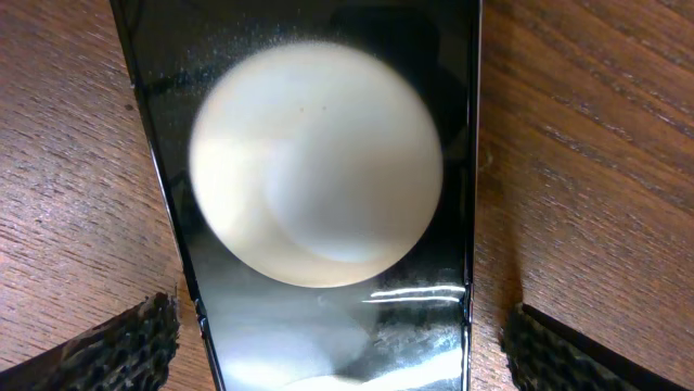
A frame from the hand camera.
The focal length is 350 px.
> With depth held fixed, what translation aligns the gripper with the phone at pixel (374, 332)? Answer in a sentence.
Depth aside, aligning with the phone at pixel (374, 332) needs a move of 1 centimeter right and 1 centimeter down.
